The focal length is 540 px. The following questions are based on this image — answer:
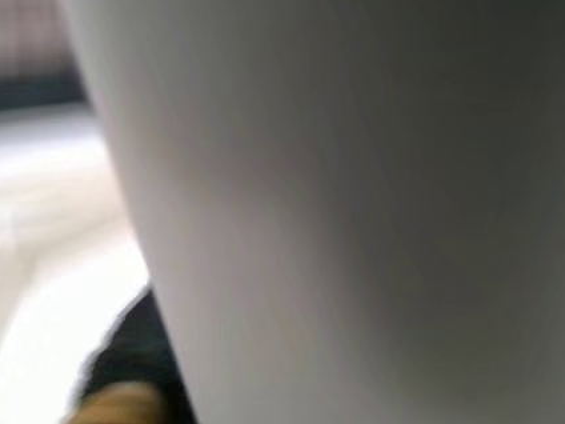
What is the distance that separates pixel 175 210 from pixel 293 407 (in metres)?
0.027

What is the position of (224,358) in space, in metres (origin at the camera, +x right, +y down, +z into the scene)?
(-0.007, 0.018, 0.067)

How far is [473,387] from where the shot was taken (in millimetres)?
59

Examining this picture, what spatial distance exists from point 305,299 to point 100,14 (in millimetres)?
35

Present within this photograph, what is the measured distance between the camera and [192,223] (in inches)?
2.32

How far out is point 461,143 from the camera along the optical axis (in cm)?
4.6

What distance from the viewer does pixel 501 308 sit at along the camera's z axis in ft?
0.172

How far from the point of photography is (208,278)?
6.1 cm

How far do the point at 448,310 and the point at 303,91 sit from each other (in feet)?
0.086

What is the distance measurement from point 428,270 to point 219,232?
0.071ft

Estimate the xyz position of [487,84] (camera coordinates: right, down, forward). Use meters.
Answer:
(0.017, -0.011, 0.043)

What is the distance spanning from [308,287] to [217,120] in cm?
1.9

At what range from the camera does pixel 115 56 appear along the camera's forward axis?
0.053 m

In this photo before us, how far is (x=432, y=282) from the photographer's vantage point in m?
0.052

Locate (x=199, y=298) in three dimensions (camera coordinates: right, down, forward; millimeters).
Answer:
(-10, 10, 64)

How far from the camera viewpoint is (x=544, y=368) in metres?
0.059

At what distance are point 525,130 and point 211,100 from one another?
2.8 cm

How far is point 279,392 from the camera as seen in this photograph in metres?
0.065
